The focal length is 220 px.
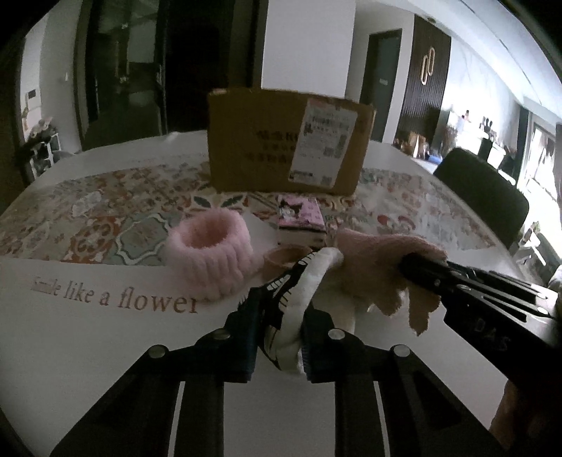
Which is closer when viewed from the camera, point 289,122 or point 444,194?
point 289,122

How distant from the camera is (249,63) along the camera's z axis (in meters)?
1.139

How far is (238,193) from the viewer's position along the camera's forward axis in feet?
1.052

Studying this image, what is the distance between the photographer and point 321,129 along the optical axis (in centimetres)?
26.3

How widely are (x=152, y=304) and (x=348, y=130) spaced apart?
1.038ft

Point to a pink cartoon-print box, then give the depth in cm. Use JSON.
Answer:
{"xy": [300, 220], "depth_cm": 23.3}

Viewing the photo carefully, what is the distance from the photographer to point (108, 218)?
255 mm

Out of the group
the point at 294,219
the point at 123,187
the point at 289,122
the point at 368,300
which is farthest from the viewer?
the point at 123,187

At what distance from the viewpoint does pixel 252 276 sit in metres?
0.204

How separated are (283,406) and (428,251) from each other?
148 millimetres

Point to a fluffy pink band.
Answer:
(211,248)

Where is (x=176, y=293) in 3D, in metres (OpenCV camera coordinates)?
(-0.096, 0.051, 0.183)

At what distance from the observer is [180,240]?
167mm

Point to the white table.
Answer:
[88, 334]

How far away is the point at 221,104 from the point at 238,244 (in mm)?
190

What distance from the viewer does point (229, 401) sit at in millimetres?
118

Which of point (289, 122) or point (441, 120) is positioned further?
point (441, 120)

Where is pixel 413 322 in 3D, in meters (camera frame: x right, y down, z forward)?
(0.099, 0.061, 0.128)

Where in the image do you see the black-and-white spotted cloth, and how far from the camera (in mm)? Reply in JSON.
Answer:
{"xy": [299, 295], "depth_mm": 96}

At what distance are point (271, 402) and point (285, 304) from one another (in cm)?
9.1

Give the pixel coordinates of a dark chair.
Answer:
(488, 200)

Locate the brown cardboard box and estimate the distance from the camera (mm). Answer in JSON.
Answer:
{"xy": [288, 141], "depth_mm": 273}

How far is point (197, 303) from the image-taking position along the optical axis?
17.8cm
